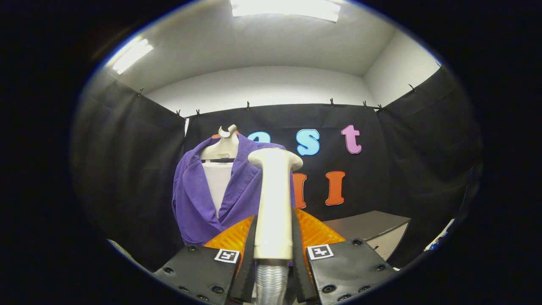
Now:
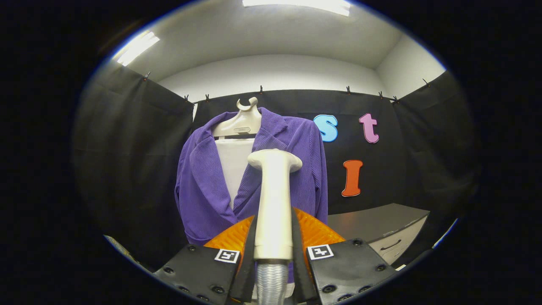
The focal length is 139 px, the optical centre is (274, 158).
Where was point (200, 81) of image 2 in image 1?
[192, 95]
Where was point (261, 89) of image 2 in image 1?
[248, 104]
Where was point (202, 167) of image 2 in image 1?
[193, 186]
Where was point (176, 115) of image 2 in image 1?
[169, 130]
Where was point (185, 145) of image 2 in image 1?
[178, 166]
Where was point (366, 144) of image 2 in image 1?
[349, 155]
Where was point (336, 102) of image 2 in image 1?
[319, 116]
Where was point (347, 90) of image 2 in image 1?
[330, 102]
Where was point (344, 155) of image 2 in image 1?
[327, 167]
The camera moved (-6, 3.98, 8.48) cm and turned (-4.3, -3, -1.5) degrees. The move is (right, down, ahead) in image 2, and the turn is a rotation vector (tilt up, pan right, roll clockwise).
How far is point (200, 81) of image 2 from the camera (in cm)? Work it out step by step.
In image 1: (192, 95)
Lens distortion: too large to triangulate
Depth by eye: about 184.9 cm
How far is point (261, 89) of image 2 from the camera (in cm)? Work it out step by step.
In image 1: (248, 104)
Lens distortion: too large to triangulate
Depth by eye: about 116.7 cm
